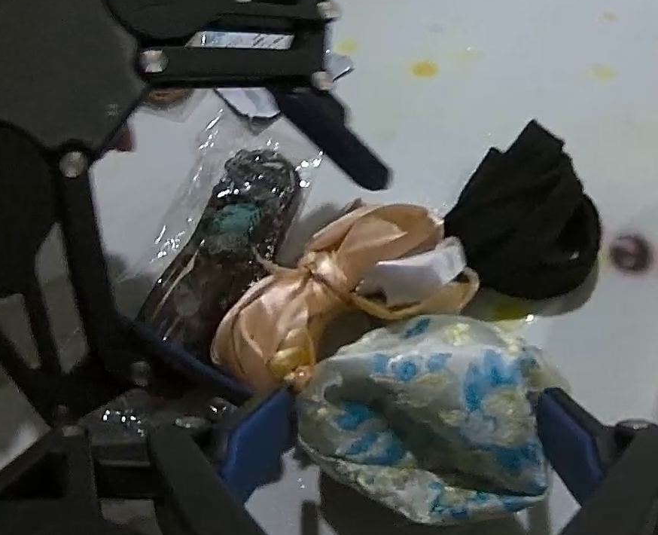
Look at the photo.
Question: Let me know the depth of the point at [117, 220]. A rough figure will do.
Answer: Roughly 284 mm from the viewpoint.

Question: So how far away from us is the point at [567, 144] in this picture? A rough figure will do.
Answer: 252 mm or so.

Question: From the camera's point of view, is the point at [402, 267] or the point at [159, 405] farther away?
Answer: I'd go with the point at [159, 405].

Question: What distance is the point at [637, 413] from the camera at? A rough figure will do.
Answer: About 185 mm from the camera.

